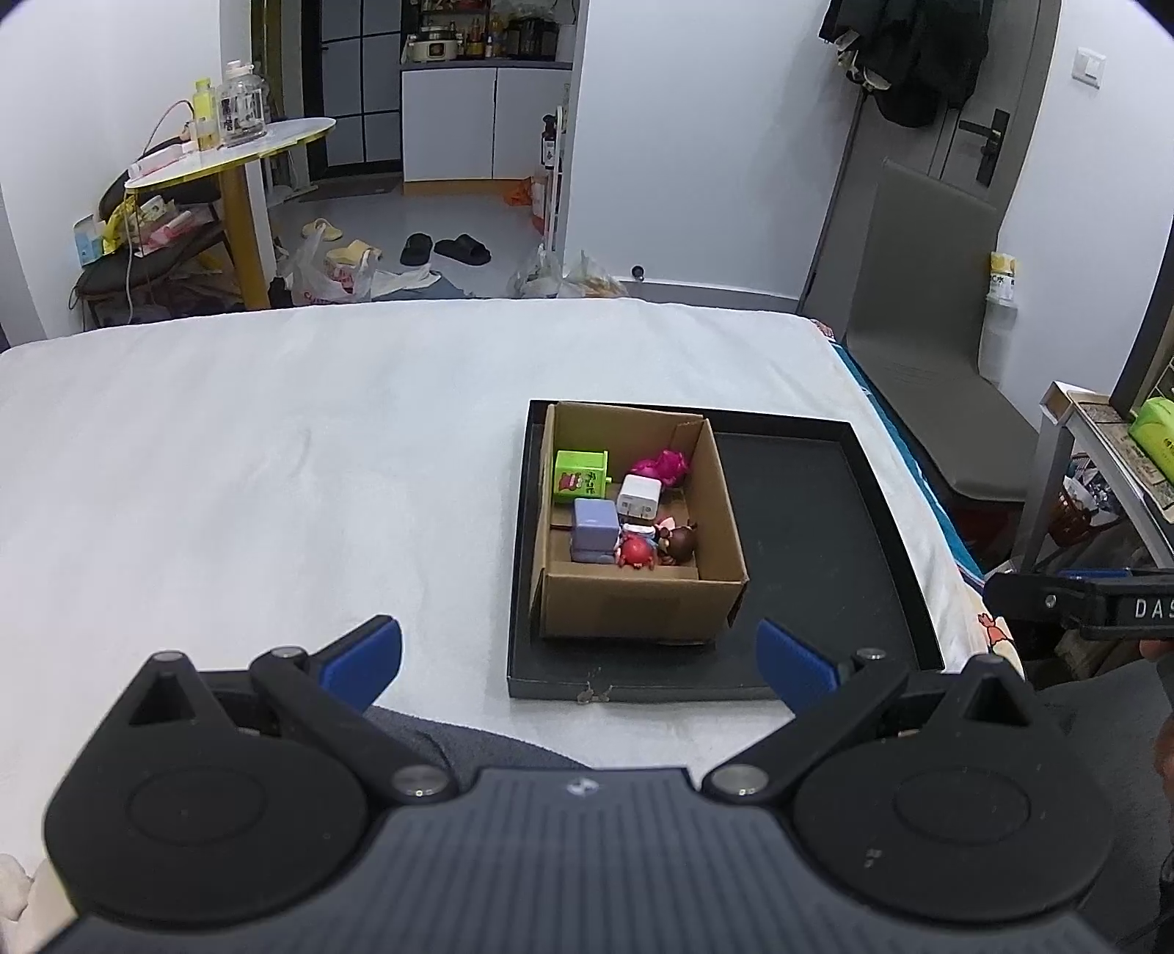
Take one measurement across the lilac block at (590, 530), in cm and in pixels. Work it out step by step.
Actual size ≈ 4.2 cm
Edges: (571, 529), (619, 532)
Size in the image = √((619 - 571)² + (532 - 529)²) = 48 px
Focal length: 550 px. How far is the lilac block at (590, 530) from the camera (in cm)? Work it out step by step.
Distance from the camera = focal length · actual size / size in the image = 550 · 4.2 / 48 = 48.1 cm
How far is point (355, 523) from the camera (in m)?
0.542
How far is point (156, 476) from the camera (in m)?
0.557
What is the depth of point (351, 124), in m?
2.566
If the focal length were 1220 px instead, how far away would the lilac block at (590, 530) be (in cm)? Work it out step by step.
Distance from the camera = focal length · actual size / size in the image = 1220 · 4.2 / 48 = 106.8 cm
